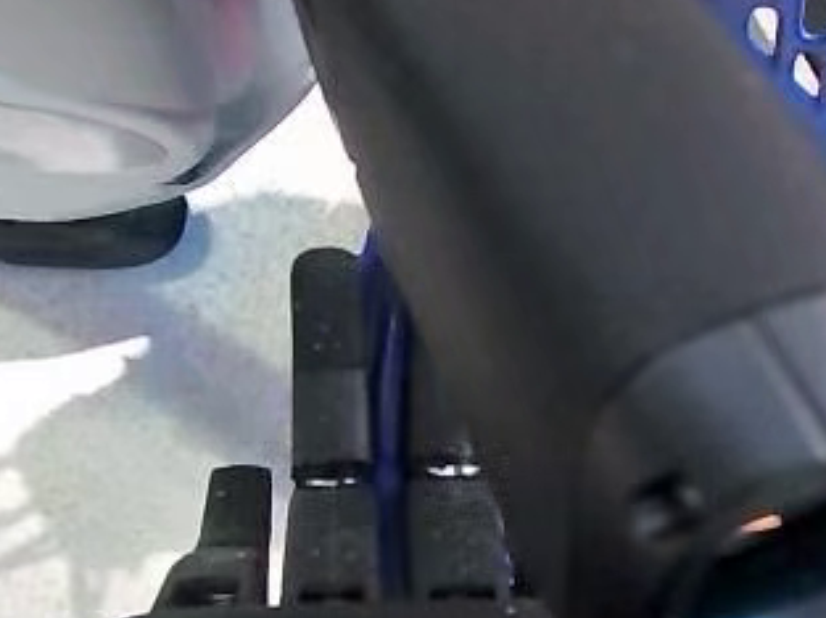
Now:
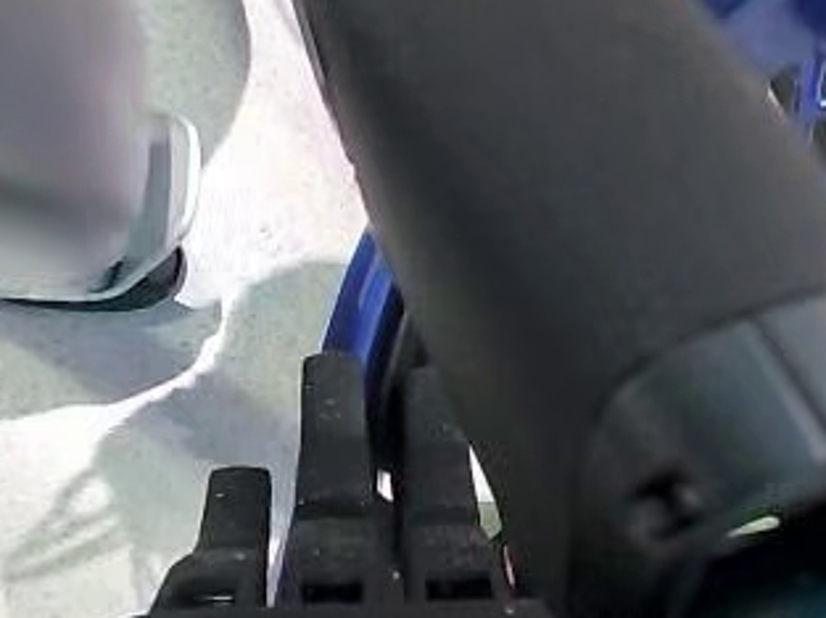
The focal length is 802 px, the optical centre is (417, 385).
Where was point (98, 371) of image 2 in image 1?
[99, 336]
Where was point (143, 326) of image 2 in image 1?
[146, 285]
